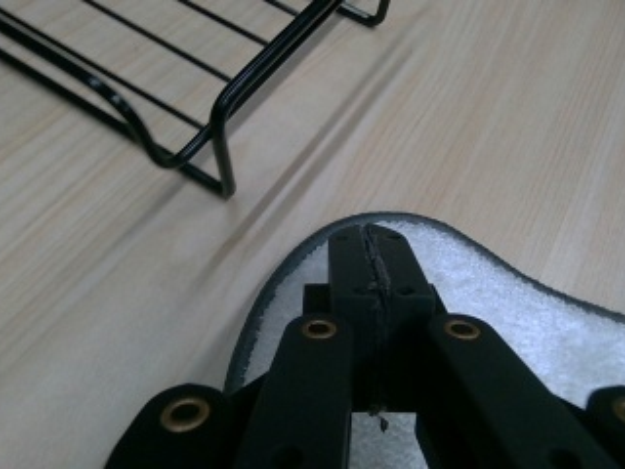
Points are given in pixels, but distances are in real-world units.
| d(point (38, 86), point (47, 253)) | 7 cm |
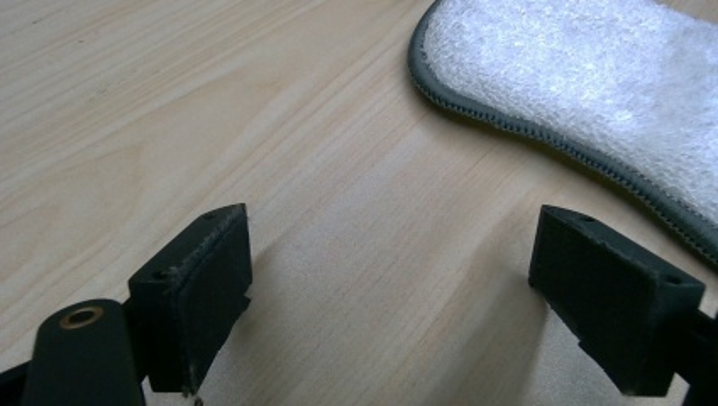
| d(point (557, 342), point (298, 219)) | 8 cm |
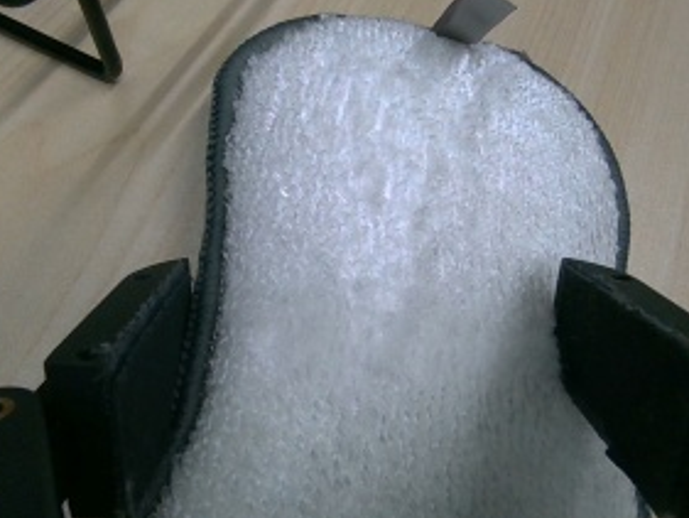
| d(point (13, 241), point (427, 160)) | 9 cm |
